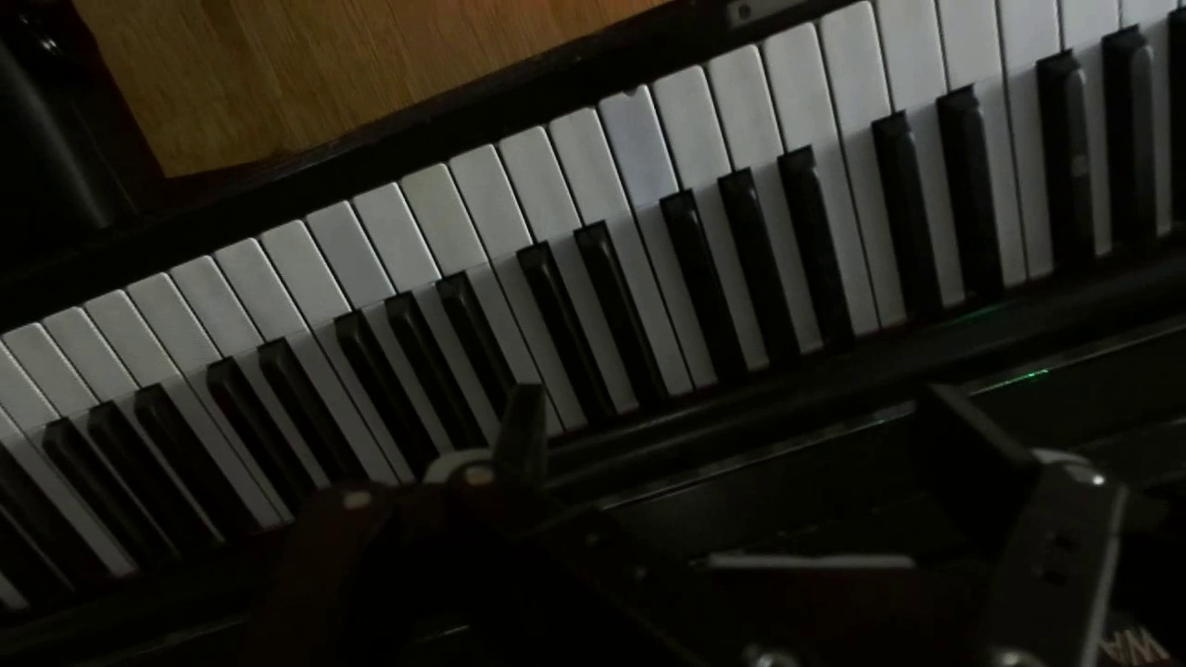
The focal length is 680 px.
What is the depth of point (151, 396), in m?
0.337
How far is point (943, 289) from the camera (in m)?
0.317
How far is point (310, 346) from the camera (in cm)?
32.9
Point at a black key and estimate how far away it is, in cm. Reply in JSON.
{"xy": [677, 205], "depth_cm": 30.0}
